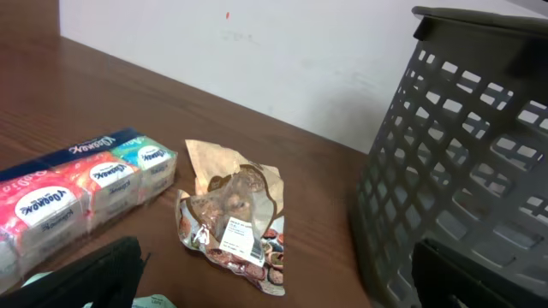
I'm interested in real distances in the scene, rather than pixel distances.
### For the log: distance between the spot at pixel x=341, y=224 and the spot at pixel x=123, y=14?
about 59.0 cm

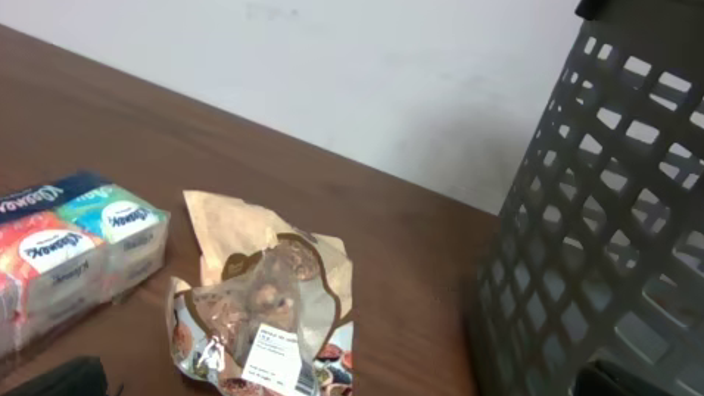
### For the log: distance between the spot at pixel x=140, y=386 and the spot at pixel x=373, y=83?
about 43.0 cm

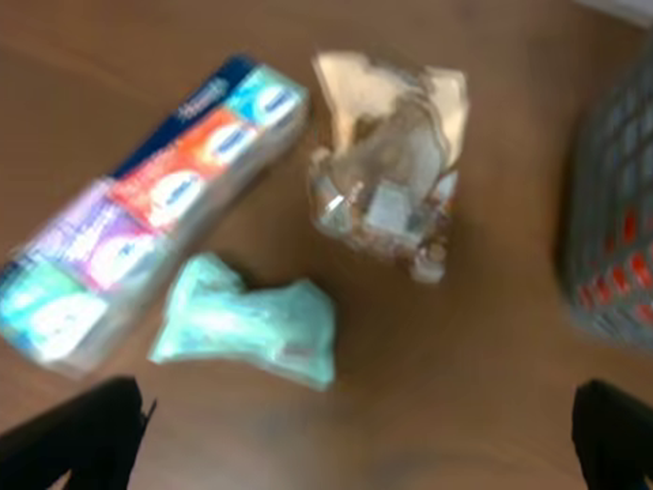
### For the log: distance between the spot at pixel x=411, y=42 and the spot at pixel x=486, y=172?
about 16.6 cm

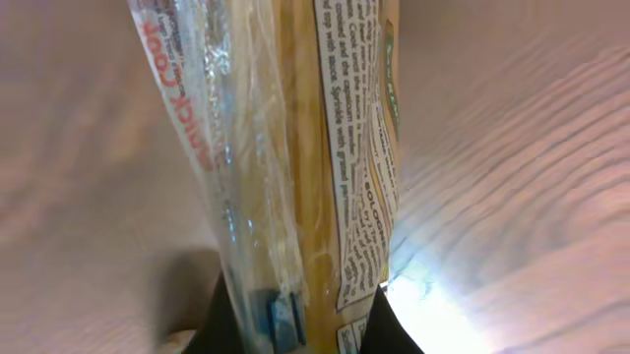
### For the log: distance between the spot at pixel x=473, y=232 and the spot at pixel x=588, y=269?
about 7.0 cm

